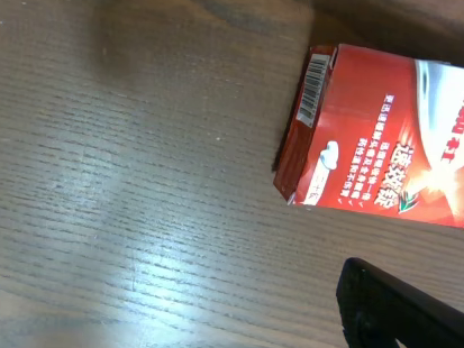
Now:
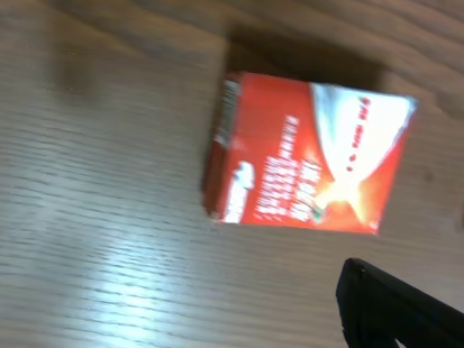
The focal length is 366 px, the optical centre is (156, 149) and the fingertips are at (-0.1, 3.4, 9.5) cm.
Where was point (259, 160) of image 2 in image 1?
[347, 140]
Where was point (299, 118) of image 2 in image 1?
[397, 96]
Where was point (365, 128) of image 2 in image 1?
out of view
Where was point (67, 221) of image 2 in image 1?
[133, 193]
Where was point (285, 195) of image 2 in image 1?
[372, 180]
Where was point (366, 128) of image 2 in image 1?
out of view
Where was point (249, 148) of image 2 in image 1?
[337, 127]
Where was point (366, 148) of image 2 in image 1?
out of view
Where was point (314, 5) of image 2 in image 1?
out of view
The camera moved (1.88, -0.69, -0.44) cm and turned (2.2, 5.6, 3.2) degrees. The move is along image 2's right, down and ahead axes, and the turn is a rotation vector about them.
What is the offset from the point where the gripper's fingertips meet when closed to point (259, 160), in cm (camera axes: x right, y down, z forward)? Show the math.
Match in image 1: (347, 140)
Lens distortion: small
Without the rotation = (347, 140) rotated by (-2.2, -5.6, -3.2) degrees = (303, 145)
Shift in x = 303 - 259 = 44 px
Pixels from centre = 303 - 156 = 147 px
Depth = (focal length * move right - pixels from centre * move ahead) / shift = (366 * 1.88 - 147 * (-0.44)) / 44 = (688.08 - (-64.68)) / 44 = 752.76 / 44 = 17.1 cm
Right of the camera = (x - centre x) * depth / focal length = (259 - 156) * 17.1 / 366 = 4.8 cm
Down from the camera = (y - centre y) * depth / focal length = (160 - 149) * 17.1 / 366 = 0.5 cm
From the fingertips = (right, down, depth) - fingertips = (4.8, 0.5, 17.1) - (-0.1, 3.4, 9.5) = (4.9, -2.9, 7.6) cm
Is that point where the fingertips would close? no
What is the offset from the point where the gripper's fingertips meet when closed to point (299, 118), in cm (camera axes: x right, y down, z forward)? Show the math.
Match in image 1: (397, 96)
Lens distortion: small
Without the rotation = (397, 96) rotated by (-2.2, -5.6, -3.2) degrees = (345, 101)
Shift in x = 345 - 299 = 46 px
Pixels from centre = 345 - 156 = 189 px
Depth = (focal length * move right - pixels from centre * move ahead) / shift = (366 * 1.88 - 189 * (-0.44)) / 46 = (688.08 - (-83.16)) / 46 = 771.24 / 46 = 16.8 cm
Right of the camera = (x - centre x) * depth / focal length = (299 - 156) * 16.8 / 366 = 6.6 cm
Down from the camera = (y - centre y) * depth / focal length = (118 - 149) * 16.8 / 366 = -1.4 cm
From the fingertips = (right, down, depth) - fingertips = (6.6, -1.4, 16.8) - (-0.1, 3.4, 9.5) = (6.7, -4.8, 7.3) cm
Is that point where the fingertips would close? no
